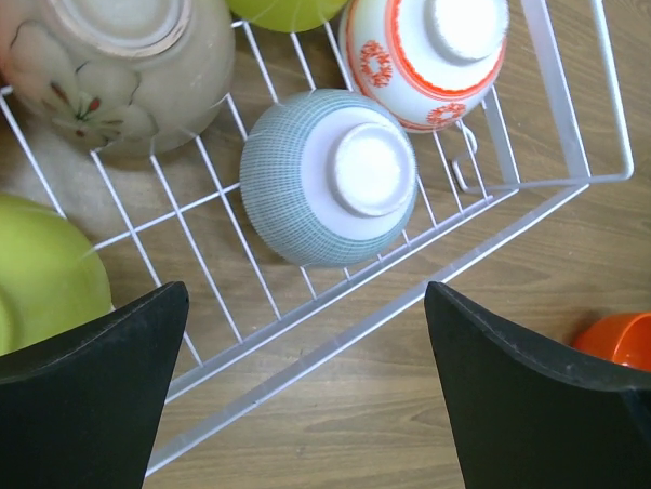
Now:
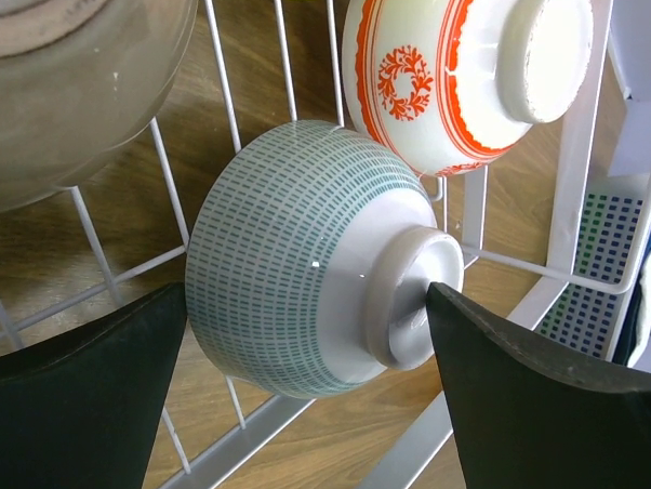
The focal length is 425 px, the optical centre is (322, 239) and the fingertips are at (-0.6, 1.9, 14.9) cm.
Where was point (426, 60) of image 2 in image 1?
[381, 45]
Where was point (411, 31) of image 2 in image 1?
[369, 32]
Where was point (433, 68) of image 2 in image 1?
[387, 48]
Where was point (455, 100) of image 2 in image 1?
[407, 63]
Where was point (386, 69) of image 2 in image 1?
[363, 59]
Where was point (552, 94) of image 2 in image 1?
[476, 39]
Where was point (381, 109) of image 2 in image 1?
[369, 85]
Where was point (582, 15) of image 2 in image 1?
out of view
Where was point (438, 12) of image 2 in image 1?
[380, 15]
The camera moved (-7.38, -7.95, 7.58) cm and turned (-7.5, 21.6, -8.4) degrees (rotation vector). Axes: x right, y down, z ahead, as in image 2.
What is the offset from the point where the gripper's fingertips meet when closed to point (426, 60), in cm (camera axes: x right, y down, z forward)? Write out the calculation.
Match in image 1: (381, 45)
Lens distortion: small
With the camera's turn undone = (381, 45) rotated by (7.5, -21.6, 8.4) degrees = (252, -29)
Shift in x = 252 - 426 = -174 px
Pixels from centre = 252 - 322 = -70 px
Depth = (focal length × move right - pixels from centre × move ahead) / shift = (425 × (-7.38) - (-70) × 7.58) / (-174) = (-3136.5 - (-530.6)) / (-174) = -2605.9 / (-174) = 15.0 cm
Right of the camera = (x - centre x) × depth / focal length = (426 - 322) × 15.0 / 425 = 3.7 cm
Down from the camera = (y - centre y) × depth / focal length = (60 - 239) × 15.0 / 425 = -6.3 cm
From the fingertips = (right, down, depth) - fingertips = (3.7, -6.3, 15.0) - (-0.6, 1.9, 14.9) = (4.3, -8.2, 0.1) cm
If I closed now, would that point be between the fingertips? no
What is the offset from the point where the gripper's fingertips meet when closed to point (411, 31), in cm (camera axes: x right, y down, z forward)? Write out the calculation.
Match in image 1: (369, 32)
Lens distortion: small
With the camera's turn undone = (369, 32) rotated by (7.5, -21.6, 8.4) degrees = (241, -49)
Shift in x = 241 - 411 = -170 px
Pixels from centre = 241 - 322 = -81 px
Depth = (focal length × move right - pixels from centre × move ahead) / shift = (425 × (-7.38) - (-81) × 7.58) / (-170) = (-3136.5 - (-613.98)) / (-170) = -2522.52 / (-170) = 14.8 cm
Right of the camera = (x - centre x) × depth / focal length = (411 - 322) × 14.8 / 425 = 3.1 cm
Down from the camera = (y - centre y) × depth / focal length = (31 - 239) × 14.8 / 425 = -7.2 cm
From the fingertips = (right, down, depth) - fingertips = (3.1, -7.2, 14.8) - (-0.6, 1.9, 14.9) = (3.7, -9.1, -0.1) cm
If I closed now, would that point be between the fingertips? no
